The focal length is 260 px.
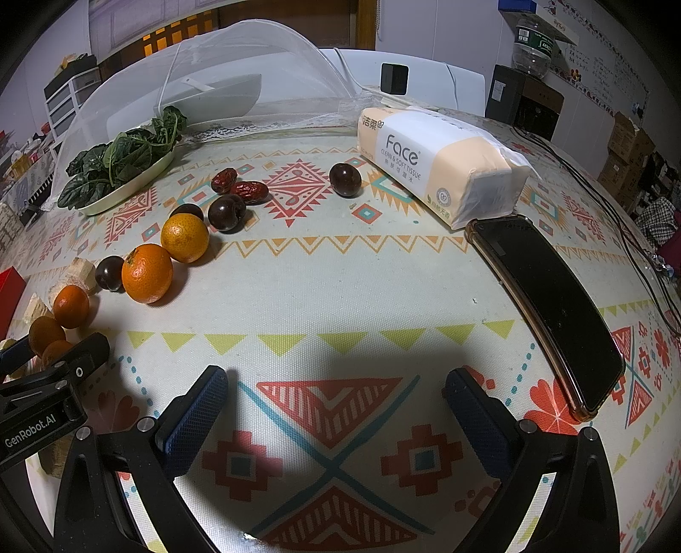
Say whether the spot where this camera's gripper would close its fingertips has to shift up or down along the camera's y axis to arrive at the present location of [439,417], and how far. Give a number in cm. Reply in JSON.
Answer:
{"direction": "down", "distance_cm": 1.9}

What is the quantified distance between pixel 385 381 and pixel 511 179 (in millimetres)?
170

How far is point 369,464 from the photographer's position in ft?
0.301

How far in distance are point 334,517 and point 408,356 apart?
8.3 centimetres

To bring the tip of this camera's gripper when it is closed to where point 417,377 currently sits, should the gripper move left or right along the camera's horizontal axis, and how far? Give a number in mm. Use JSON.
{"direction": "right", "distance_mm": 37}

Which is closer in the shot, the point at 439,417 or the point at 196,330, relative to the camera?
the point at 439,417

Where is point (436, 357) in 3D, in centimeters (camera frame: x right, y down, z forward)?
(4.9, 3.2, 12.1)

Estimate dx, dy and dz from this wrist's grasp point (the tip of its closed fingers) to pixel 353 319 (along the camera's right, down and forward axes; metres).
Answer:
(0.008, -0.024, 0.005)

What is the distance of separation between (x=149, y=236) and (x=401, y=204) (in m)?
0.213

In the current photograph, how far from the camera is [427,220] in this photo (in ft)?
0.600

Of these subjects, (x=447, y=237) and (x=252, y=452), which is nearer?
(x=252, y=452)

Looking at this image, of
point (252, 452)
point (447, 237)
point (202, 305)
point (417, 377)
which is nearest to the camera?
point (252, 452)

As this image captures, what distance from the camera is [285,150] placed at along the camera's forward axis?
259mm

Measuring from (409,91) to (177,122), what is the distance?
2.222 feet

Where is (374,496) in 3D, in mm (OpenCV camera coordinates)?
(16, 83, 83)

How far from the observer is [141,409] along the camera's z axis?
0.099m

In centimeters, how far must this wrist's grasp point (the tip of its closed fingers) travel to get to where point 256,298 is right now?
5.8

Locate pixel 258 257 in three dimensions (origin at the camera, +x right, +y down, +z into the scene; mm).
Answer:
(-49, -23, 159)

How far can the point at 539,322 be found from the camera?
0.119 m

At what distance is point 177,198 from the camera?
21.0 cm

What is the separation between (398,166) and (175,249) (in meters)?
0.175

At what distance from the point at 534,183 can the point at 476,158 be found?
211 millimetres

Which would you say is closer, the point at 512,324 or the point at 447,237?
the point at 512,324

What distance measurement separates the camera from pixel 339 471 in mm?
90

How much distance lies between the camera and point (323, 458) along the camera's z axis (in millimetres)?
94

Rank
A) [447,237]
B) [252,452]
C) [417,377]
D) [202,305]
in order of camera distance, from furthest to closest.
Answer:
[447,237]
[202,305]
[417,377]
[252,452]

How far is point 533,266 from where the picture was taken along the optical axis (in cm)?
14.2
